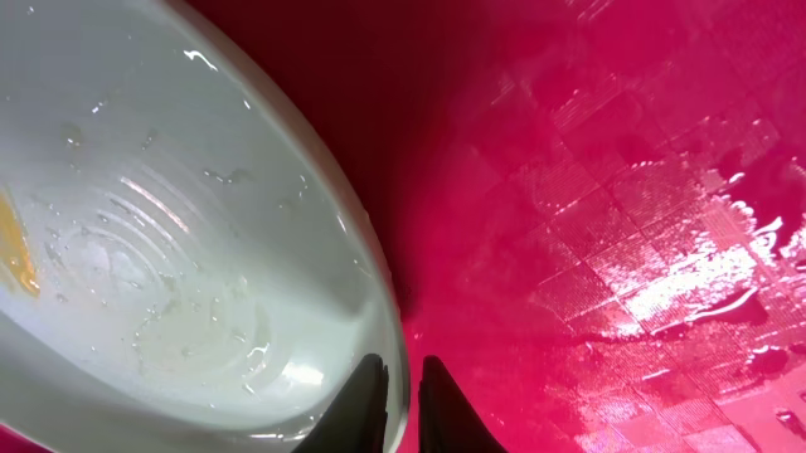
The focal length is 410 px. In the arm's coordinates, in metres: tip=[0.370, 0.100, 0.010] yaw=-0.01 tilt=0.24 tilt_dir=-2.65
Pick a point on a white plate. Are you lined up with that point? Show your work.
White plate: pixel (194, 332)
Going straight down, the gripper lands at: (412, 323)
Error right in the image ≈ -0.066 m
Error up in the image ≈ -0.013 m
Image right, in the arm's axes = (cos(yaw), sin(yaw)) = (cos(-0.01), sin(-0.01)) = (1.000, -0.010)
Image up, in the arm's axes = (-sin(yaw), cos(yaw)) = (0.010, 1.000)
Move = error right × image right + error up × image up = -0.066 × (1.000, -0.010) + (-0.013) × (0.010, 1.000) = (-0.066, -0.012) m
Target = tip + move = (0.370, 0.100) + (-0.066, -0.012) = (0.304, 0.088) m
Distance to move = √((-0.066)² + (-0.012)²) = 0.067 m
Lined up (within 0.02 m)? 0.067 ≥ 0.02, so no
